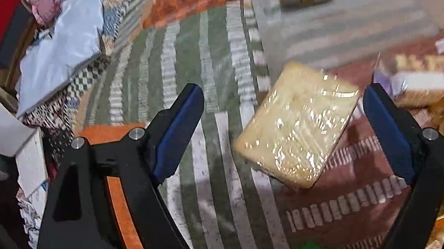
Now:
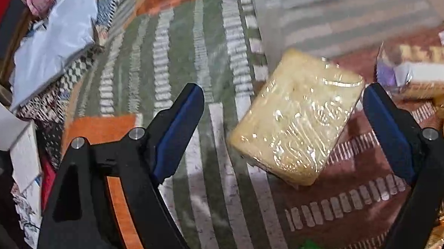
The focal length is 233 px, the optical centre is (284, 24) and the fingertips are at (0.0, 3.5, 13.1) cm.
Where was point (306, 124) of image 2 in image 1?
[305, 131]
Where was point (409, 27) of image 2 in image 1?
[408, 36]
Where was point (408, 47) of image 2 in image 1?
[404, 58]
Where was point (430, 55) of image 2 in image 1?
[426, 64]
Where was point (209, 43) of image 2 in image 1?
[214, 56]
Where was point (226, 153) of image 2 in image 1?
[231, 159]
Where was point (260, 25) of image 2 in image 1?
[262, 38]
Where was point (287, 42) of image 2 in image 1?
[288, 54]
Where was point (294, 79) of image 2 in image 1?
[294, 91]
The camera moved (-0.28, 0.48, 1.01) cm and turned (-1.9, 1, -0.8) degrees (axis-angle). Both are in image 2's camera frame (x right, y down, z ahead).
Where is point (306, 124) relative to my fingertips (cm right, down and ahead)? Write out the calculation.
Match in image 1: (305, 131)
Lens distortion: small
Without the rotation = (305, 131) rotated by (1.9, -1, 0.8) degrees = (299, 122)
Shift in x = 299 - 306 = -7 px, too small to triangulate
Depth by eye ~ 12.0 cm
Right of the camera ~ 1.2 cm
Down from the camera ~ 5.5 cm
From the fingertips = (right, down, depth) - fingertips = (1.2, 5.5, 12.0) - (0.0, 3.5, 13.1) = (1.2, 2.0, -1.1) cm
Between the fingers? maybe
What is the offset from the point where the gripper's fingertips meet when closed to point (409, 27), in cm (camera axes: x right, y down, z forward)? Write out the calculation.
Match in image 1: (408, 36)
Lens distortion: too large to triangulate
Depth by eye ~ 19.5 cm
Right of the camera ~ 11.7 cm
Down from the camera ~ 0.2 cm
From the fingertips = (right, down, depth) - fingertips = (11.7, 0.2, 19.5) - (0.0, 3.5, 13.1) = (11.7, -3.3, 6.4) cm
Between the fingers? no
